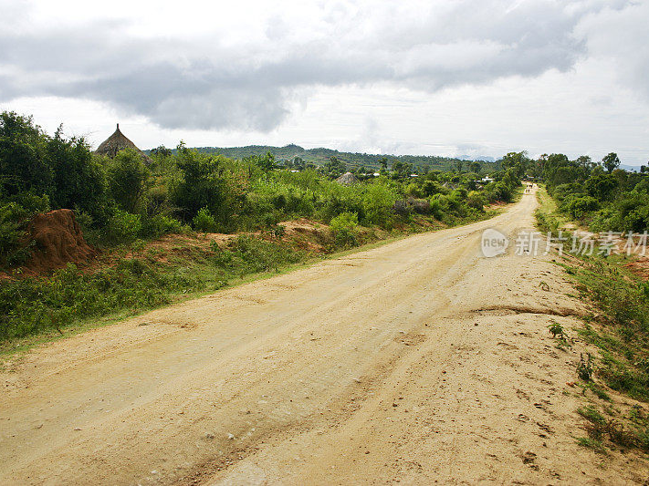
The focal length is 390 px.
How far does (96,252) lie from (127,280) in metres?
1.90

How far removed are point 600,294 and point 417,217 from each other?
19662 mm

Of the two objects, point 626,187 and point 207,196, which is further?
point 626,187

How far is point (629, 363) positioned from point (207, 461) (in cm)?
697

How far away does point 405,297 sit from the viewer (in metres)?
9.07

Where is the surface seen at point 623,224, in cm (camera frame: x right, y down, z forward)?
(1699, -104, 2234)

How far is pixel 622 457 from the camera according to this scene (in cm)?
410

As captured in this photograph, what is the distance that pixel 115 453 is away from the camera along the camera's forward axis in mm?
3696

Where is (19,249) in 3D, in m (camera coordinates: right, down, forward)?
(-7.12, 0.15, 8.98)

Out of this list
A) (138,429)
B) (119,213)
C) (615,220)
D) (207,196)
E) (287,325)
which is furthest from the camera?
(615,220)

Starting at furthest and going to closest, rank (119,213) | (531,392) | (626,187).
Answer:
(626,187)
(119,213)
(531,392)

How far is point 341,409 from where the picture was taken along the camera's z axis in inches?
183

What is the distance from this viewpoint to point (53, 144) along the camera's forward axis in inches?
454

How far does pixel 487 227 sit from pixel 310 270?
1697 centimetres

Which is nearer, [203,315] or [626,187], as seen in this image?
[203,315]

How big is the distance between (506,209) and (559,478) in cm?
4569

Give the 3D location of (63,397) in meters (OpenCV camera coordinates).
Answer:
(-3.13, 1.85, 4.62)

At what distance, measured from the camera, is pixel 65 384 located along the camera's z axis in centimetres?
491

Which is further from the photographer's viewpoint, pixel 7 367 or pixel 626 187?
pixel 626 187

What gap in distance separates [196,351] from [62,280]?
5.01 m

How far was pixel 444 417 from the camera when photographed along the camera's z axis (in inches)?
178

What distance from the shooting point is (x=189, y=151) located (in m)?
16.9

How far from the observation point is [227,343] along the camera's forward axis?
6.34m
